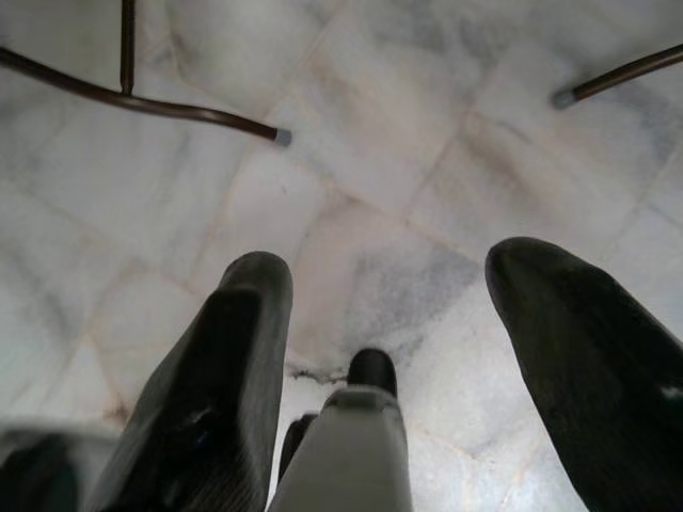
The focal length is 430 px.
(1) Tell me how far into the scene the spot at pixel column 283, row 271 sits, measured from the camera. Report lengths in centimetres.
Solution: It's 9.6 cm away.
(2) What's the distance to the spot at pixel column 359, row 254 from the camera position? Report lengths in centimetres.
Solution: Its depth is about 64.7 cm.
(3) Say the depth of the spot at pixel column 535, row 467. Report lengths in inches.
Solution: I'd say 23.3 in.
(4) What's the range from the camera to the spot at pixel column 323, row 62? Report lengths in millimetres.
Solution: I'd say 678 mm.
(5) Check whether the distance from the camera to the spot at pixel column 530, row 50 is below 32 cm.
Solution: no
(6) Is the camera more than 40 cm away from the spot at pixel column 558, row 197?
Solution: yes
